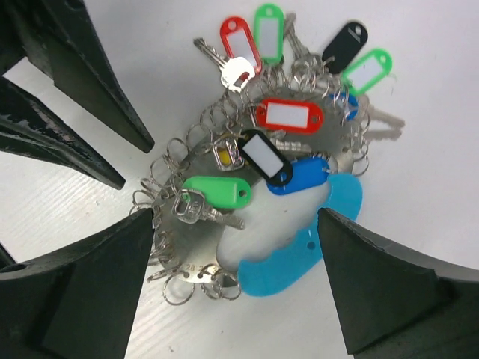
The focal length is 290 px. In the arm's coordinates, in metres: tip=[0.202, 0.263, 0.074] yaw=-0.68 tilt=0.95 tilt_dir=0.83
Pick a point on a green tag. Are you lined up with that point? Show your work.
Green tag: at (223, 192)
Spot straight below the gripper: (229, 209)
Gap right in the picture: about -0.004 m
Gap up in the picture: about 0.012 m
Picture right, in the arm's axes = (cos(yaw), sin(yaw)) = (cos(-0.68), sin(-0.68)) = (0.778, -0.629)
Picture up, in the arm's axes = (-sin(yaw), cos(yaw)) = (0.629, 0.778)
Move = gap right * picture right + gap up * picture up = -0.004 * (0.778, -0.629) + 0.012 * (0.629, 0.778) = (0.004, 0.012) m
Goal = tip + move = (0.202, 0.263) + (0.004, 0.012) = (0.206, 0.275) m
Length of the move = sqrt(0.004^2 + 0.012^2) = 0.013 m
Lined up (within 0.02 m)? 0.013 < 0.02, so yes
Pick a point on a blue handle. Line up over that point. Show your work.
Blue handle: at (263, 278)
Spot straight below the gripper: (229, 209)
Gap right in the picture: about 0.025 m
Gap up in the picture: about -0.050 m
Picture right, in the arm's axes = (cos(yaw), sin(yaw)) = (cos(-0.68), sin(-0.68)) = (0.778, -0.629)
Picture up, in the arm's axes = (-sin(yaw), cos(yaw)) = (0.629, 0.778)
Move = gap right * picture right + gap up * picture up = 0.025 * (0.778, -0.629) + (-0.050) * (0.629, 0.778) = (-0.012, -0.055) m
Goal = tip + move = (0.202, 0.263) + (-0.012, -0.055) = (0.190, 0.208) m
Length of the move = sqrt((-0.012)^2 + (-0.055)^2) = 0.056 m
Lined up before the move (within 0.02 m)? 0.056 >= 0.02, so no
